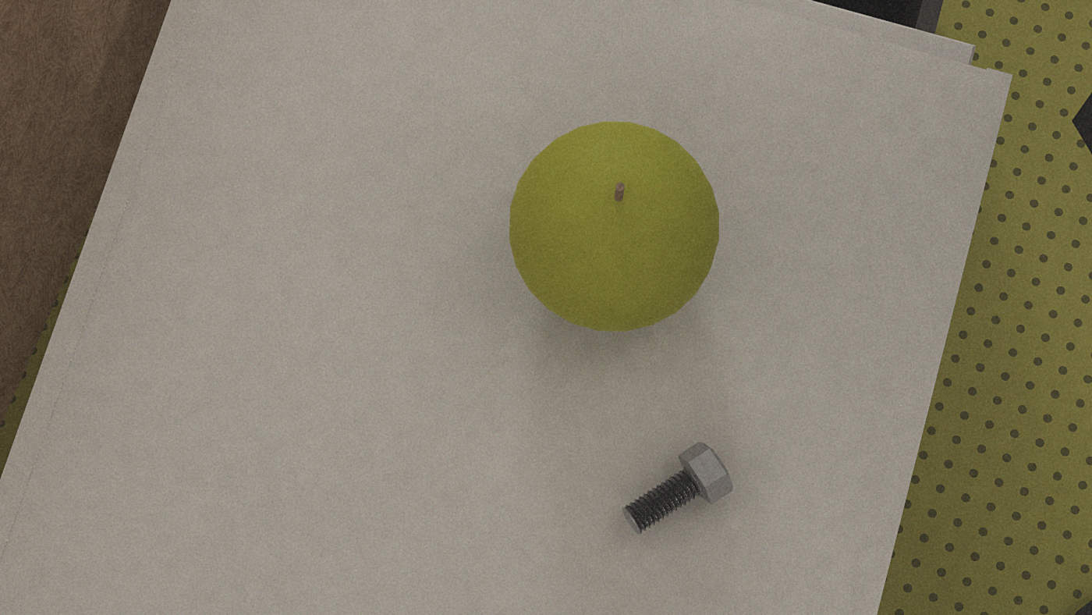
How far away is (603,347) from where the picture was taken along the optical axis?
28.06 inches

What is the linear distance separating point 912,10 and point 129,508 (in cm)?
42.9

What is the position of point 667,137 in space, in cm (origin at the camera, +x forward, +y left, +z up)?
(68.6, -3.6, 5.0)

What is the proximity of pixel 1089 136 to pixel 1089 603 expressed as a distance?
201mm

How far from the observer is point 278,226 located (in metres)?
0.721

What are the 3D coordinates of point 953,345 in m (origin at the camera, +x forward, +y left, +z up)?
(0.991, -0.175, -0.016)

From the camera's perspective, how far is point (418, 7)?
0.741 meters

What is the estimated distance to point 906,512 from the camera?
97.2 centimetres

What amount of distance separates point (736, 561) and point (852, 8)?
0.391 meters

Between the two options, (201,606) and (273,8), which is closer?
(201,606)

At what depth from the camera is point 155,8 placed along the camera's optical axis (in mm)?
980

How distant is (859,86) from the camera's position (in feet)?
2.416

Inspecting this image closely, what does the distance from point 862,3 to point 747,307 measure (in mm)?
339

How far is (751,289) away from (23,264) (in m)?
0.344

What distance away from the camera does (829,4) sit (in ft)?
3.341

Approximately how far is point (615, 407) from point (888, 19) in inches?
14.57

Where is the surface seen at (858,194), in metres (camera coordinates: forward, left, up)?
(0.727, -0.098, 0.036)

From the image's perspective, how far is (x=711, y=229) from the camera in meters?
0.679

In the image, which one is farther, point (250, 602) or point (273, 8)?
point (273, 8)

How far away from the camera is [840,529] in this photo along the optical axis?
69.9 cm
